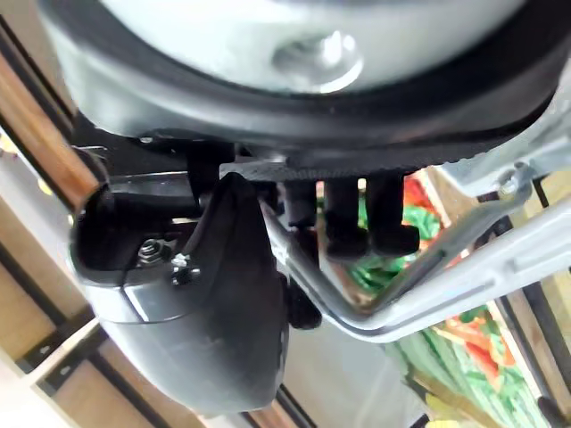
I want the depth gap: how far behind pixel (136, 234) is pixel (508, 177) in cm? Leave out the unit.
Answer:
10.7
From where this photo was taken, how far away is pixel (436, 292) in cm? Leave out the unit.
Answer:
7.4
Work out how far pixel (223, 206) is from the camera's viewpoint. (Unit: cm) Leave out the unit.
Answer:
6.2
